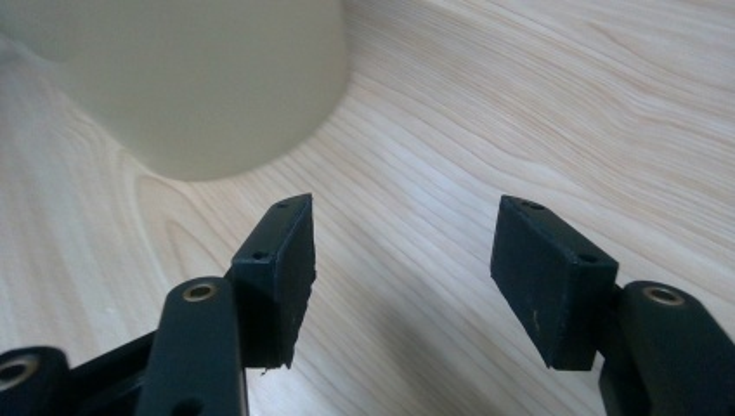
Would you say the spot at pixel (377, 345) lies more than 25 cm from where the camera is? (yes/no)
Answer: no
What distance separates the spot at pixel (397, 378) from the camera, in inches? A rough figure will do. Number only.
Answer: 5
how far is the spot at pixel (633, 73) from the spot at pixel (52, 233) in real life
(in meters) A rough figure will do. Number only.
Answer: 0.29
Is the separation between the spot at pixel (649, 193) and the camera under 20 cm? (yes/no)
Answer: yes
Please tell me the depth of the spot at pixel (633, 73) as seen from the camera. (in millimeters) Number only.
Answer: 174
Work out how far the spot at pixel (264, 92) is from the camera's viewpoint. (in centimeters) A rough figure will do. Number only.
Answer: 15
